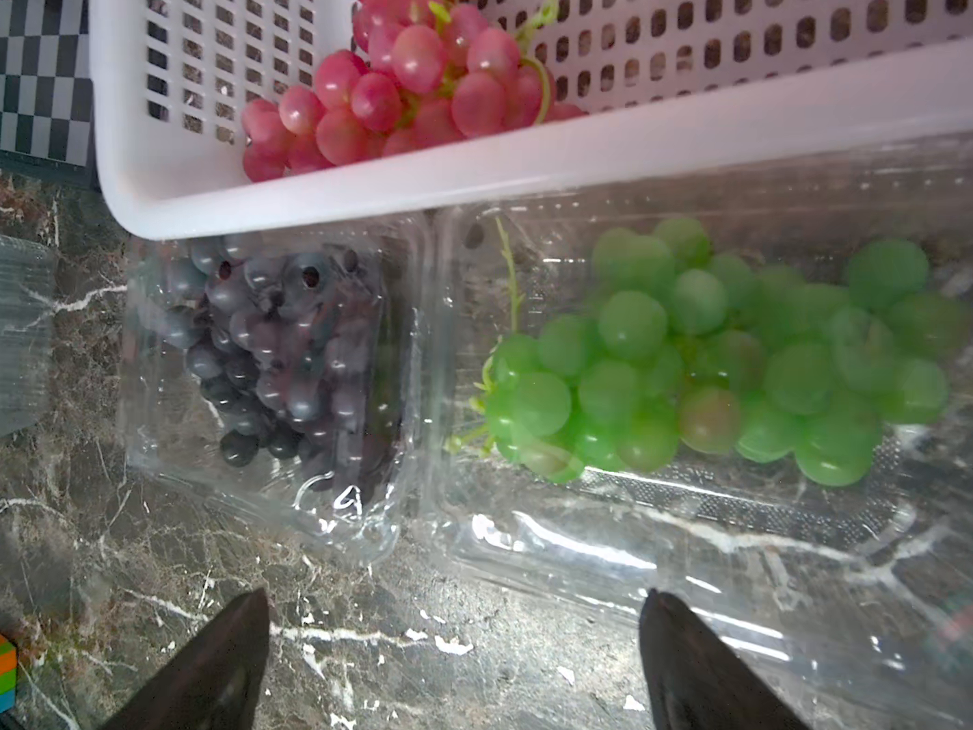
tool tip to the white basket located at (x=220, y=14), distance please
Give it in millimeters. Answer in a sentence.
Distance from the claw tips to the white basket located at (x=220, y=14) is estimated at 258 mm.
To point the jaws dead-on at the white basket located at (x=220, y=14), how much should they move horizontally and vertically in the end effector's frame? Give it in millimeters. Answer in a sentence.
In the gripper's frame, pointing the fingers straight at the white basket located at (x=220, y=14) calls for a shift of 110 mm left and 124 mm up.
